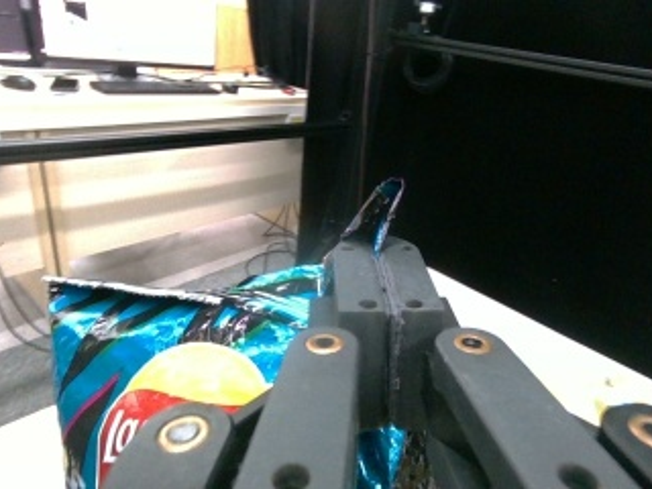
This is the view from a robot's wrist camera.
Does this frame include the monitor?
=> Yep.
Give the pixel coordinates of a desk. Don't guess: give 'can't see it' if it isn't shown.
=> (104, 104)
